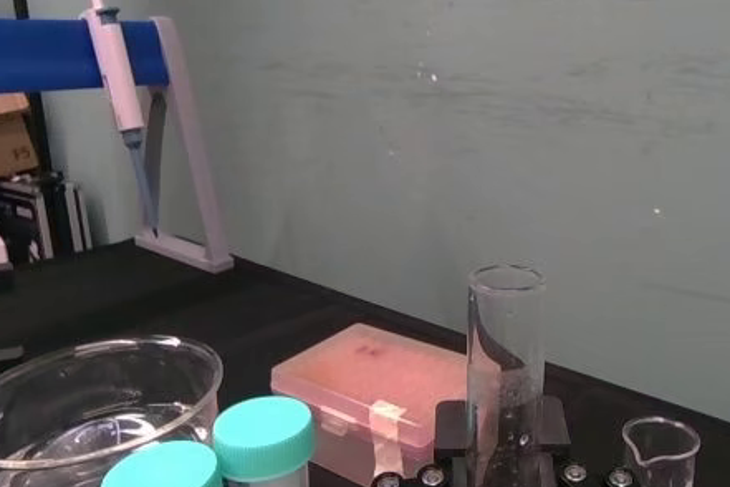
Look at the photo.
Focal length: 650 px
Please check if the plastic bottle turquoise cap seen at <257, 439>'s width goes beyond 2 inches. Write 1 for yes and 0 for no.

0

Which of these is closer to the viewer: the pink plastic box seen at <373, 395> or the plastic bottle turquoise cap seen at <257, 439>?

the plastic bottle turquoise cap

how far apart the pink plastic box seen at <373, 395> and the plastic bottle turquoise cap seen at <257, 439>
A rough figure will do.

6 inches

